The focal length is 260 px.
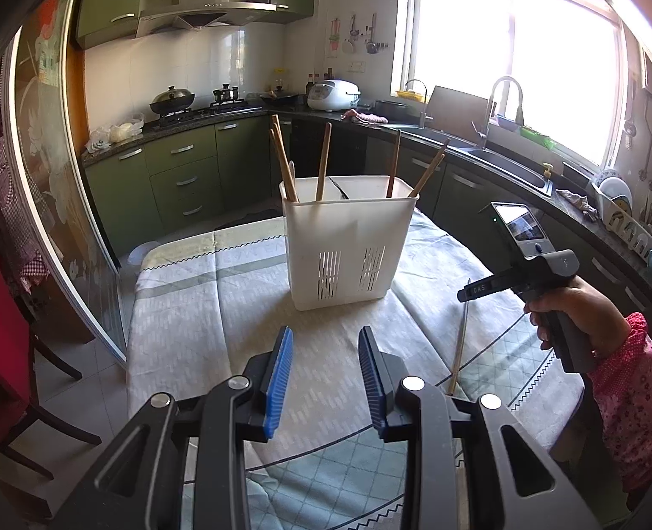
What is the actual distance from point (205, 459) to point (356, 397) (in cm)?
23.4

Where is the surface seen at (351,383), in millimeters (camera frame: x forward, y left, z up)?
(263, -28, -129)

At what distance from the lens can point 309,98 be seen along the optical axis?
1410mm

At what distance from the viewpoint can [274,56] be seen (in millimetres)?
1750

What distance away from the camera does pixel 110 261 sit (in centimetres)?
122.4

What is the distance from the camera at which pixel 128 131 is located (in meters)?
1.139

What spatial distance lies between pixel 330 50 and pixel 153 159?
1515mm

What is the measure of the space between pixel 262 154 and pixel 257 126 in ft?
0.738

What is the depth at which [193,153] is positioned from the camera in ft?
4.520

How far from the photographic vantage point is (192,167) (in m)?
1.428

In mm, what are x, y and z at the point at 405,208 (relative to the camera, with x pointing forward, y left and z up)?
(264, -84, 60)

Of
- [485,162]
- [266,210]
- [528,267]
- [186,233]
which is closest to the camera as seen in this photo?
[528,267]

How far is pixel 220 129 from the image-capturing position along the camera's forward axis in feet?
4.618

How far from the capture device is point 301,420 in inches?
8.95

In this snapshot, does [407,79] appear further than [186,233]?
No

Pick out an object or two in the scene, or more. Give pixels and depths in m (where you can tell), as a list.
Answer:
- white slotted utensil holder (348, 243): 0.279 m
- red chair (4, 332)
- sink (509, 166): 0.965 m
- pale patterned cloth (191, 315): 0.319 m

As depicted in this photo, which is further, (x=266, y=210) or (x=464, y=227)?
(x=266, y=210)

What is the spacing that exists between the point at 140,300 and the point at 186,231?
152.8cm
